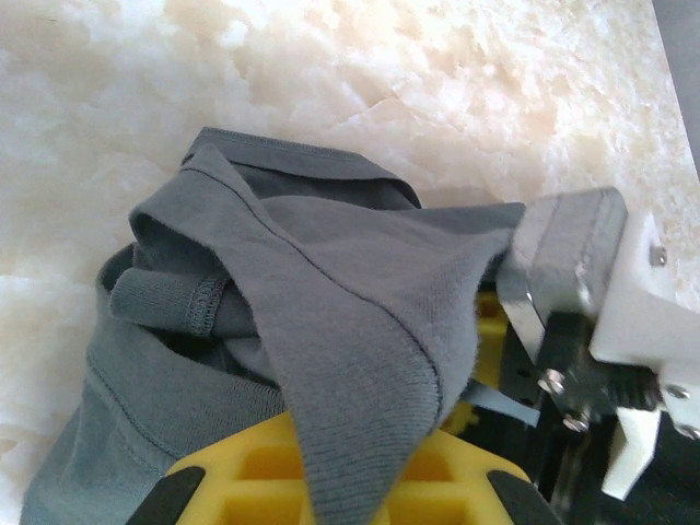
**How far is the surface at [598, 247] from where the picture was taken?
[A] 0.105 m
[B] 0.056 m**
A

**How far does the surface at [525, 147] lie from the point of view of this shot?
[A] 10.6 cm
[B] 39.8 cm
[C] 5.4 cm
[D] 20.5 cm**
B

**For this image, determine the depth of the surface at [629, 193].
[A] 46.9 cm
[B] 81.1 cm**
A

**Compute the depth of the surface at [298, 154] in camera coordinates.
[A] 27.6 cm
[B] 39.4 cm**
A

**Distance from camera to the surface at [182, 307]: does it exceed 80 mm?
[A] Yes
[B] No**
A

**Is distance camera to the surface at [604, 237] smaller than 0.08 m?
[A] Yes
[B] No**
B

